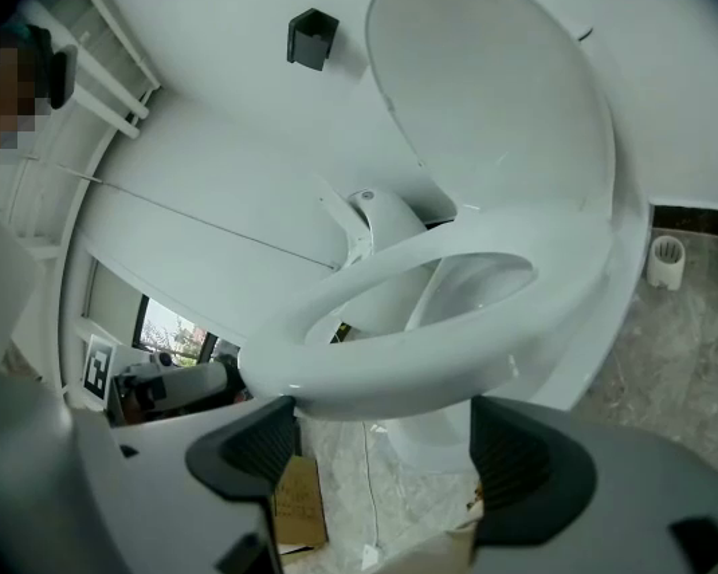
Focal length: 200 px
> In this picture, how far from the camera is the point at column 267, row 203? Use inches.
~54.6in
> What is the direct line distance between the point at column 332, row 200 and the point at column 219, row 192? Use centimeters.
~102.8cm
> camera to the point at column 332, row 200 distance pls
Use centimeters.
~90.2cm
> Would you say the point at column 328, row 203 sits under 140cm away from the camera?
yes
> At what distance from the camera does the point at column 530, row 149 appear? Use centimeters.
~19.6cm
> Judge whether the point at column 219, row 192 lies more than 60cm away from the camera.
yes
